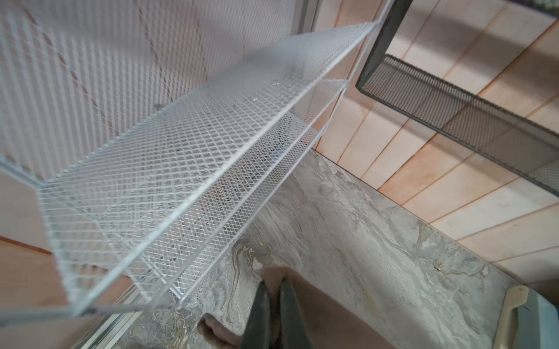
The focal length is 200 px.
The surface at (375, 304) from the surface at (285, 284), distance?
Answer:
~14.4 inches
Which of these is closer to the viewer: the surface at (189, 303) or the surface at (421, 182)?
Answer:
The surface at (189, 303) is closer to the camera.
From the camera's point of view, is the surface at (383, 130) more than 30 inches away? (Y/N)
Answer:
N
